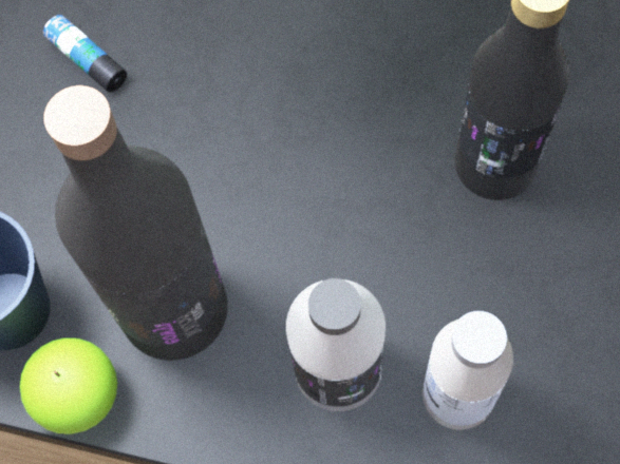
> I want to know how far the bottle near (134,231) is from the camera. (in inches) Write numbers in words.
Twenty-four inches.
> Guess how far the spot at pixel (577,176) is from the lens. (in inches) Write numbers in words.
Thirty-three inches.
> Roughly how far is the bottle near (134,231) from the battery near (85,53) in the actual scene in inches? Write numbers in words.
Twelve inches.
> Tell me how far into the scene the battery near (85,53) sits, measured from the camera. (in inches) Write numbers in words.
Thirty-four inches.
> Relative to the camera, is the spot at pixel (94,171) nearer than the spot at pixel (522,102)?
Yes.
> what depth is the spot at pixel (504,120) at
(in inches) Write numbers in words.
Twenty-eight inches.
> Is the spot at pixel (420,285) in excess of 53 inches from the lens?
No.
